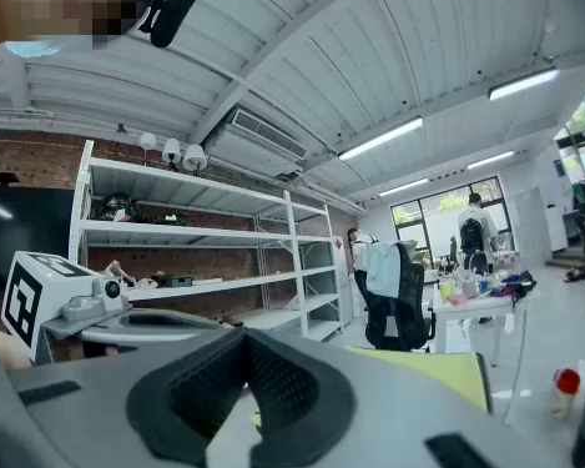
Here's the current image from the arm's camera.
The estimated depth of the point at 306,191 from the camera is 352 cm.
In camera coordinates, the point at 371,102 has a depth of 210 cm.
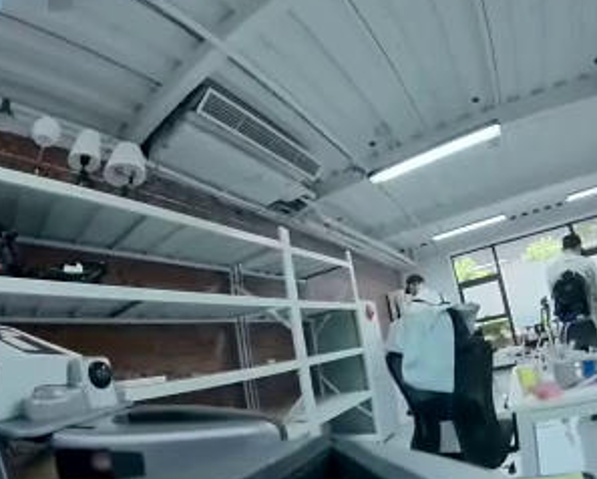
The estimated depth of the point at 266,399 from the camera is 229 cm.
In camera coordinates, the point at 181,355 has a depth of 195 cm.
